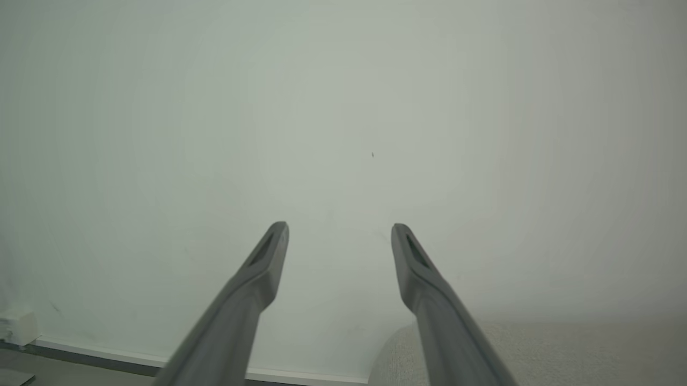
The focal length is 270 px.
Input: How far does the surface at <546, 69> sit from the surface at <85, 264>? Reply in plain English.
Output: 42.7 inches or so.
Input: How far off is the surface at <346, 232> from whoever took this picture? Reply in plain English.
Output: I'd estimate 21.1 inches.
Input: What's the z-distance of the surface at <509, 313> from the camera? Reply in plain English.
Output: Roughly 21.0 inches.
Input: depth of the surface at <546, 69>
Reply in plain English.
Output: The surface at <546, 69> sits about 16.4 inches away.
